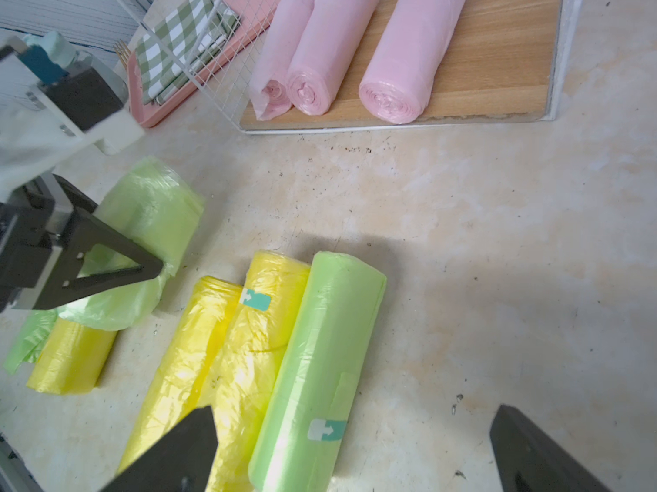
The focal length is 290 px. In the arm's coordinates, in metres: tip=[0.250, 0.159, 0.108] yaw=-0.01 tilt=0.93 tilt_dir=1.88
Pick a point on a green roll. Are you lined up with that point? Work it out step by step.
Green roll: at (302, 433)
Where the gripper would land, going straight down: (419, 398)
Offset right in the image ≈ -0.054 m
Offset up in the image ≈ -0.016 m
Image right, in the arm's axes = (cos(yaw), sin(yaw)) = (cos(-0.01), sin(-0.01)) = (1.000, -0.010)
Image up, in the arm's axes = (-sin(yaw), cos(yaw)) = (0.010, 1.000)
Move = offset right * image right + offset up * image up = -0.054 * (1.000, -0.010) + (-0.016) * (0.010, 1.000) = (-0.054, -0.015) m
Target = tip + move = (0.250, 0.159) + (-0.054, -0.015) = (0.196, 0.144) m
Length of the move = sqrt((-0.054)^2 + (-0.015)^2) = 0.056 m
Lined up (within 0.02 m)? 0.056 >= 0.02, so no
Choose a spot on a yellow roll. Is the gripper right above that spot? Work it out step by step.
Yellow roll: at (197, 340)
Where the gripper would land, going straight down: (419, 398)
Offset right in the image ≈ -0.141 m
Offset up in the image ≈ 0.031 m
Image right, in the arm's axes = (cos(yaw), sin(yaw)) = (cos(-0.01), sin(-0.01)) = (1.000, -0.010)
Image up, in the arm's axes = (-sin(yaw), cos(yaw)) = (0.010, 1.000)
Move = offset right * image right + offset up * image up = -0.141 * (1.000, -0.010) + 0.031 * (0.010, 1.000) = (-0.141, 0.032) m
Target = tip + move = (0.250, 0.159) + (-0.141, 0.032) = (0.109, 0.191) m
Length of the move = sqrt((-0.141)^2 + 0.032^2) = 0.145 m
Lined up (within 0.02 m)? 0.145 >= 0.02, so no
